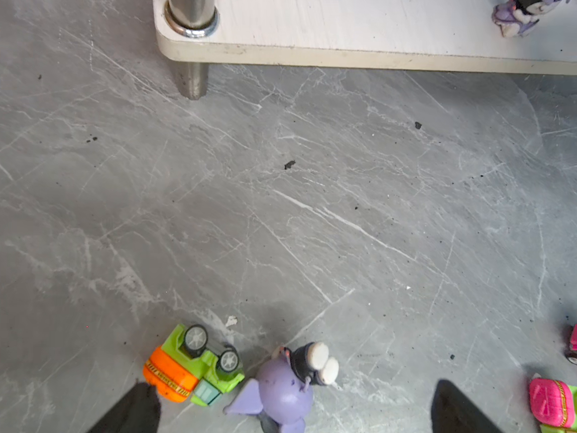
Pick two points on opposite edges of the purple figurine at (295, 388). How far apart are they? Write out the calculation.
True size ≈ 6.1 cm
Edges: (264, 432), (327, 346)
Apparent size = √((327 − 264)² + (432 − 346)²) = 107 px
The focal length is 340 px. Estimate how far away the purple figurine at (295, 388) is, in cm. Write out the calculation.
Depth = focal length × true size ÷ apparent size = 340 × 6.1 ÷ 107 = 19.4 cm
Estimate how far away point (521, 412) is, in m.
0.260
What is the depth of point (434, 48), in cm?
24.7
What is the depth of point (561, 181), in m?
0.343
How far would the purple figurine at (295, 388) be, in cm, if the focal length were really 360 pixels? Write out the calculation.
Depth = focal length × true size ÷ apparent size = 360 × 6.1 ÷ 107 = 20.5 cm
